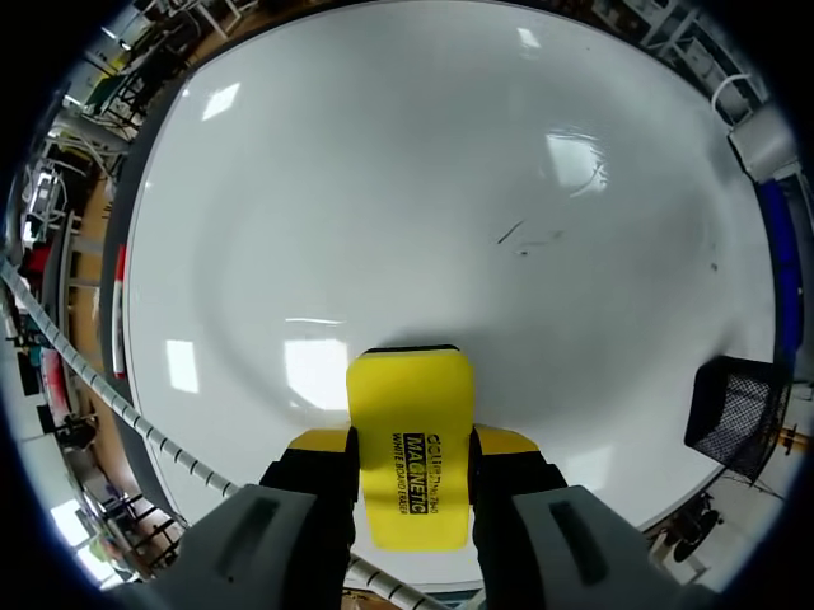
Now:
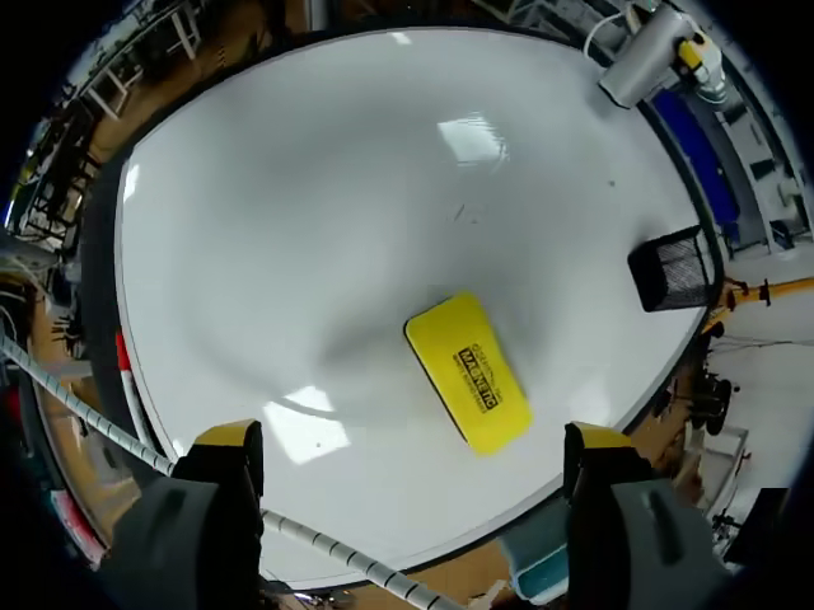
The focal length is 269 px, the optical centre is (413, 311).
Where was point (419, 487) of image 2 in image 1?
hidden
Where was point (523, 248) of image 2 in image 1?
[576, 314]
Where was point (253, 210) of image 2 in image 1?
[257, 155]
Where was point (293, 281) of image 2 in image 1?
[259, 251]
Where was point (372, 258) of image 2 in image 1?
[354, 254]
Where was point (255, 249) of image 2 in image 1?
[240, 201]
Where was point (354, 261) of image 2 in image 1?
[332, 250]
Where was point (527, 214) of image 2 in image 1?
[601, 266]
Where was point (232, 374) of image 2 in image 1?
[181, 327]
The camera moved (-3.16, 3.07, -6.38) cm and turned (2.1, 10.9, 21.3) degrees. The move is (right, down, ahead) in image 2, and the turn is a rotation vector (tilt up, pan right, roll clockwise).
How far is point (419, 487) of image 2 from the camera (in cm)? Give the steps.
In image 1: hidden, so can't triangulate
Depth ≈ 17.8 cm
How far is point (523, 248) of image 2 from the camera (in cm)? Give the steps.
In image 1: (576, 314)
Lens distortion: too large to triangulate
Depth ≈ 20.4 cm
